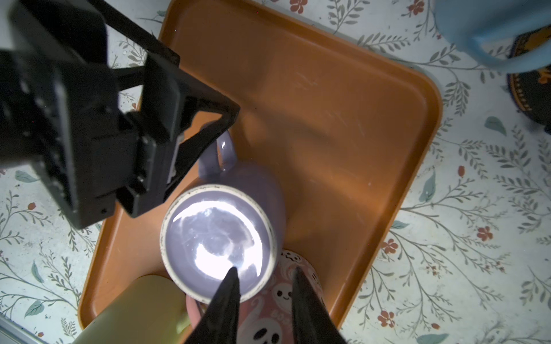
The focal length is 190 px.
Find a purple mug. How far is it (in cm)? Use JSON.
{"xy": [222, 228], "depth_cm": 11.7}
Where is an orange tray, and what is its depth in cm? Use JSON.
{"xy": [339, 117], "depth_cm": 18.7}
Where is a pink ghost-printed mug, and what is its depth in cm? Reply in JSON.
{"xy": [265, 312], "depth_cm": 12.8}
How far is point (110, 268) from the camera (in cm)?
22.4
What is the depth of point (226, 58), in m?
0.191
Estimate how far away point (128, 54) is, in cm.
20.2
